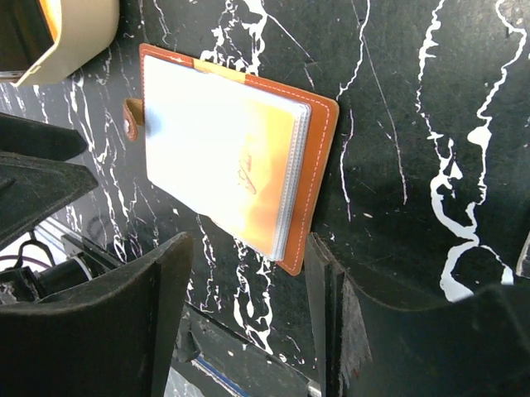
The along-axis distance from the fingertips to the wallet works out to 5.8cm.
